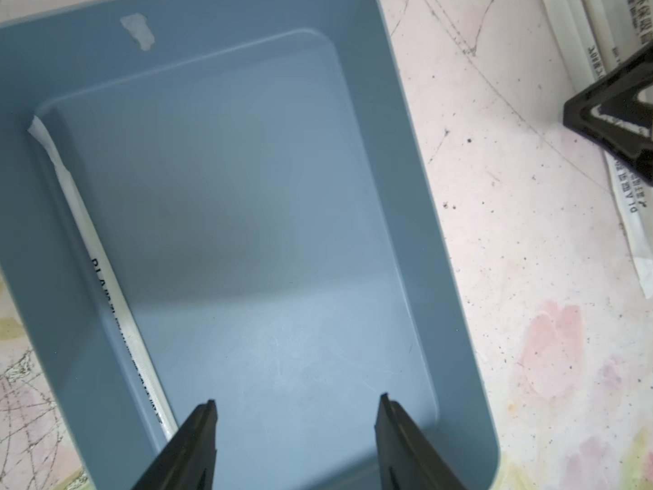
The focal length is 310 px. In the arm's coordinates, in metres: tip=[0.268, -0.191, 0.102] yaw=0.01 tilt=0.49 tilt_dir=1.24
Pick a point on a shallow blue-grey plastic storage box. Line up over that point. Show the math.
Shallow blue-grey plastic storage box: at (236, 140)
Going straight down, the gripper lands at: (275, 342)
Gap right in the picture ≈ -0.021 m
Gap up in the picture ≈ 0.106 m
Picture right, in the arm's axes = (cos(yaw), sin(yaw)) = (cos(0.01), sin(0.01)) = (1.000, 0.010)
Picture up, in the arm's axes = (-sin(yaw), cos(yaw)) = (-0.010, 1.000)
Move = gap right × picture right + gap up × picture up = -0.021 × (1.000, 0.010) + 0.106 × (-0.010, 1.000) = (-0.022, 0.106) m
Target = tip + move = (0.268, -0.191) + (-0.022, 0.106) = (0.246, -0.085) m
Distance to move = √((-0.022)² + 0.106²) = 0.108 m
Lined up to begin with (within 0.02 m)? 0.108 ≥ 0.02, so no
